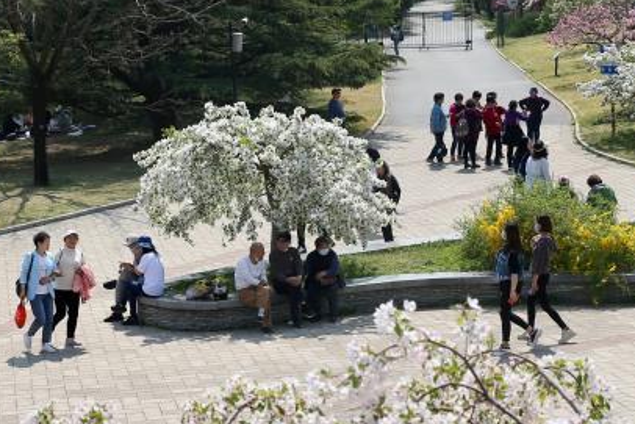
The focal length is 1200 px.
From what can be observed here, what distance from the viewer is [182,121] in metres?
31.0

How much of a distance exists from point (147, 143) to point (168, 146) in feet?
57.4

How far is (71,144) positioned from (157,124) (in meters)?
3.34

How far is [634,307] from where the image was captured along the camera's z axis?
48.0 ft

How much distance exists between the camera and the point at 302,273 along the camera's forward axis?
14578mm

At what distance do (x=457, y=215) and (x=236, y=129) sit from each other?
6675mm

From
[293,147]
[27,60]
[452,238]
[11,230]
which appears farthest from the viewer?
[27,60]

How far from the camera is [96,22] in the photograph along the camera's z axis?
97.8ft

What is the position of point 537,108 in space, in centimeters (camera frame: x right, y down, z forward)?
(442, -208, 2433)

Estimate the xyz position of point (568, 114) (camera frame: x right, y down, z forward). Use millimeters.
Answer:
(6583, -2553, 31736)

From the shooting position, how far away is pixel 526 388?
523 cm

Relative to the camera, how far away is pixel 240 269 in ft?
47.3

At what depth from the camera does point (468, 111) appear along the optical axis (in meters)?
24.8

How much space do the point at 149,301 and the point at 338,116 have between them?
11.3 m

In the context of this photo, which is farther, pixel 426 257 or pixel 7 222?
pixel 7 222

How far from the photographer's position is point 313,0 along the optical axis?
105ft

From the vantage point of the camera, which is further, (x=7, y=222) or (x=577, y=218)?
(x=7, y=222)

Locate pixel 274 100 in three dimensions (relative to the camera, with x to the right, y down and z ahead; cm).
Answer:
(-110, -284, 3065)

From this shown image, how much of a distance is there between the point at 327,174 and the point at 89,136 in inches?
829

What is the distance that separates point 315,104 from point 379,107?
193cm

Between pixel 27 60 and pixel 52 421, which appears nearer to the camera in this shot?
pixel 52 421

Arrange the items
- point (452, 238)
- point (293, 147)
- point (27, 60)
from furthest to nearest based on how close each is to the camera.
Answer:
point (27, 60) > point (452, 238) > point (293, 147)

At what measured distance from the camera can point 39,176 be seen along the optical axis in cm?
2626
